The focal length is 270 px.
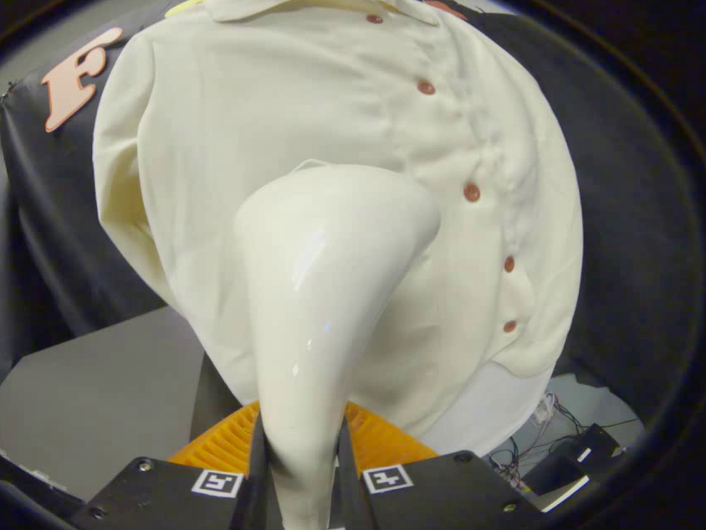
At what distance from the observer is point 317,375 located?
0.301 ft

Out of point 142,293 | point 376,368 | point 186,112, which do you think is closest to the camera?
point 186,112

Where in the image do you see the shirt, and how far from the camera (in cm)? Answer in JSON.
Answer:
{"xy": [282, 145], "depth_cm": 15.0}

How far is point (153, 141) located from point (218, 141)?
4.8cm

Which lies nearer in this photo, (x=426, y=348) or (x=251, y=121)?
(x=251, y=121)

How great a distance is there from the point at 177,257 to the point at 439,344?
22.0 cm

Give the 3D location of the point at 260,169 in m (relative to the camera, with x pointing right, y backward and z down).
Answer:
(-0.053, -0.151, -0.068)

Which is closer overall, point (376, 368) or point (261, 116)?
point (261, 116)

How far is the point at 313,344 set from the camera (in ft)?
0.303

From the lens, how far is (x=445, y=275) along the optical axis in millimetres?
205

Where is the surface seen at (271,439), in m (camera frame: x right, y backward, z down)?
(-0.030, -0.085, 0.080)

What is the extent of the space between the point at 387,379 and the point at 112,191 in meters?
0.269

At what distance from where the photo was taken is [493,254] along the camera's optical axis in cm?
20.6

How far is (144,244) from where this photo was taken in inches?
6.00

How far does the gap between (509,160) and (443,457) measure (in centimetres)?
23.8

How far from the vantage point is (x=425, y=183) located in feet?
0.587

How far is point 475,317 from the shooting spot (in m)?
0.221

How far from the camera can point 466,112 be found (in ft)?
0.557

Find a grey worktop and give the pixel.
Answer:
(97, 404)

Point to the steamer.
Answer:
(319, 312)
